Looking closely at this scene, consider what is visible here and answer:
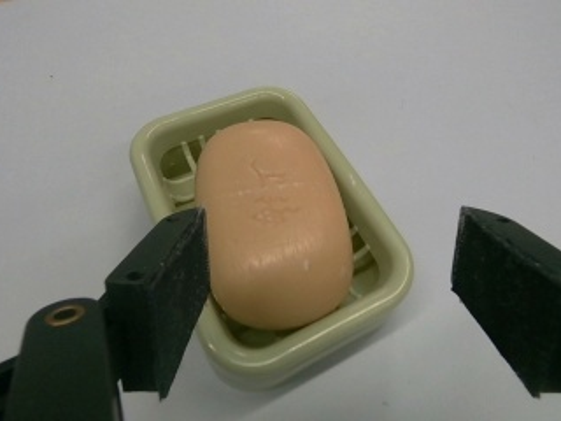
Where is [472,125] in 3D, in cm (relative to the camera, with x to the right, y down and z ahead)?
(11.5, -5.1, 22.4)

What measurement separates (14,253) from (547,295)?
7.85 inches

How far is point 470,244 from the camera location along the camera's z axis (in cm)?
9.0

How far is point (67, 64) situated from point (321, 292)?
0.218 meters

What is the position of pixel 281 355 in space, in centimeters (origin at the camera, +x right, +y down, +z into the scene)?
(0.0, 4.8, 12.5)

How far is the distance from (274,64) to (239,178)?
12.9 cm

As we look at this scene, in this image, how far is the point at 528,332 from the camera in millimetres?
72

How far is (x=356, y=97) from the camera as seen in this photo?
0.763 feet

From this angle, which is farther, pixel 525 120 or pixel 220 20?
pixel 220 20

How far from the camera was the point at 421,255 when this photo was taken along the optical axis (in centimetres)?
17.9

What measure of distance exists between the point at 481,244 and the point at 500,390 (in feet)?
0.328

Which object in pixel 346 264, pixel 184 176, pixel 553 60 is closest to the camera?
pixel 346 264

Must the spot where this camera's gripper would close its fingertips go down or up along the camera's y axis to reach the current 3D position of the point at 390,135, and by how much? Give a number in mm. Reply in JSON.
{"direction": "up", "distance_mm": 50}

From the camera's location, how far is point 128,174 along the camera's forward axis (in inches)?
7.80

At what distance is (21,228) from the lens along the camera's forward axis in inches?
7.11

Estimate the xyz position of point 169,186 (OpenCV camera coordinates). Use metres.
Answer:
(-0.050, -0.011, 0.174)

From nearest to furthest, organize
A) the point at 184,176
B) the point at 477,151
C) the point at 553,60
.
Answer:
the point at 184,176 < the point at 477,151 < the point at 553,60

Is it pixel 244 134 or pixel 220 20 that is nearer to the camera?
pixel 244 134

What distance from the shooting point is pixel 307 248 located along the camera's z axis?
0.433 feet

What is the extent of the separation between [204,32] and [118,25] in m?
0.059

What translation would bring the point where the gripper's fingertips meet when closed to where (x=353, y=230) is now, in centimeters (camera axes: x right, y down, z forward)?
(1.8, 0.1, 4.9)

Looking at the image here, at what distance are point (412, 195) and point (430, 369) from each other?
0.279ft

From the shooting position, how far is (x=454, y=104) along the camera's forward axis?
0.762ft

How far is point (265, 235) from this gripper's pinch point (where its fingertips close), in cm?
2.7

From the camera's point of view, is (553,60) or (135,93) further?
(553,60)

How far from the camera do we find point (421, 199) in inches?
7.70

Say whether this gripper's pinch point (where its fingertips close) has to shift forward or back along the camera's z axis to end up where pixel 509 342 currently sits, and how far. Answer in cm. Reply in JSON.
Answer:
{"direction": "back", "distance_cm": 3.5}
